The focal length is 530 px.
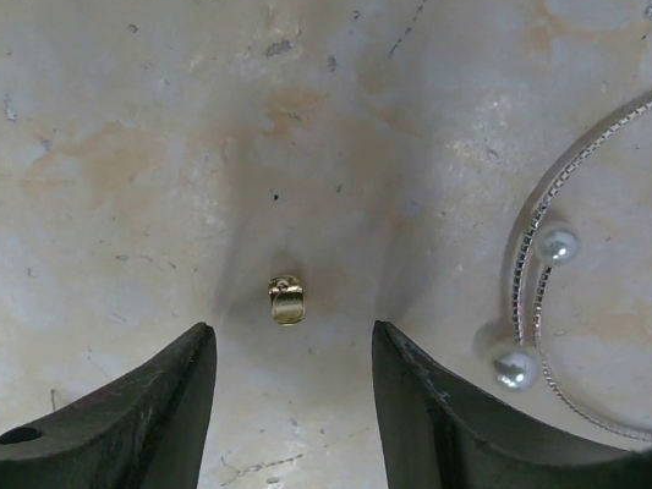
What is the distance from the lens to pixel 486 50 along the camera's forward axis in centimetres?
12.4

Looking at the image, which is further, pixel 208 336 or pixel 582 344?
pixel 582 344

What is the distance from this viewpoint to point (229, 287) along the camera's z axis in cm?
15.0

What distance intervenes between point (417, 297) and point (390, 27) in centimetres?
7.0

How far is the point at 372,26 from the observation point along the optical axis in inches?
4.84

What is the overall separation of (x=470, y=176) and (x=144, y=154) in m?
0.084

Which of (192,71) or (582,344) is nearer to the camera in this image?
(192,71)

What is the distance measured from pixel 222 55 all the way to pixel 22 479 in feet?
0.346

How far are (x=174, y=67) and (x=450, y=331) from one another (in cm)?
10.2

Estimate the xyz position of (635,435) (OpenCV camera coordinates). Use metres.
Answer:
(0.095, 0.059, 0.163)

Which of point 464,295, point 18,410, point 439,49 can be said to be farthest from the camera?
point 18,410

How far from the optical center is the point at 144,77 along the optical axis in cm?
12.9

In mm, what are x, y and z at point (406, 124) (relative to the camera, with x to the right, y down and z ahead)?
(20, -29, 131)

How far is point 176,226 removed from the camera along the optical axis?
0.472 feet

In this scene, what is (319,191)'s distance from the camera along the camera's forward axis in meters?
0.138

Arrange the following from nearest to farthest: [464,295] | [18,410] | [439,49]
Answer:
[439,49] → [464,295] → [18,410]

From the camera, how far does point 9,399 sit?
6.65 inches

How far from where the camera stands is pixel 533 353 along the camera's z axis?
0.506 feet

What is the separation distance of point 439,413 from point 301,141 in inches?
3.02

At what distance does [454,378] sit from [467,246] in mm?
49

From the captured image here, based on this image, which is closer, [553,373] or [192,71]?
[192,71]

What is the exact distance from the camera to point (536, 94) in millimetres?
127

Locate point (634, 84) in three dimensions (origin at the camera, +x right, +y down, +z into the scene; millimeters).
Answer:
(72, -37, 126)
